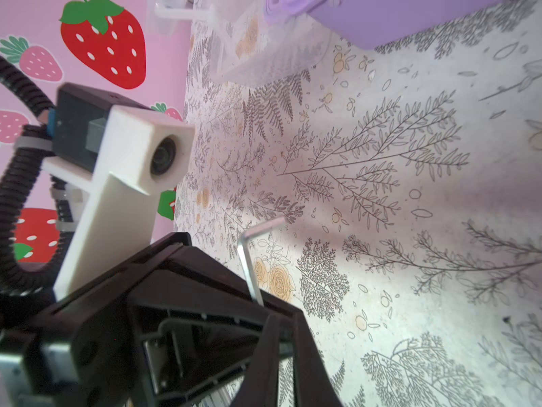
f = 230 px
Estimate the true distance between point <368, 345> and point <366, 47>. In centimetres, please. 19.3 centimetres
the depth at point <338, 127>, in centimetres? 18.2 centimetres
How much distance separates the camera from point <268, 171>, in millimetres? 268 millimetres
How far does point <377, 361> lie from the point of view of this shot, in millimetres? 147 millimetres
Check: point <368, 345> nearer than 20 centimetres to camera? yes
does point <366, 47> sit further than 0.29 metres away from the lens no
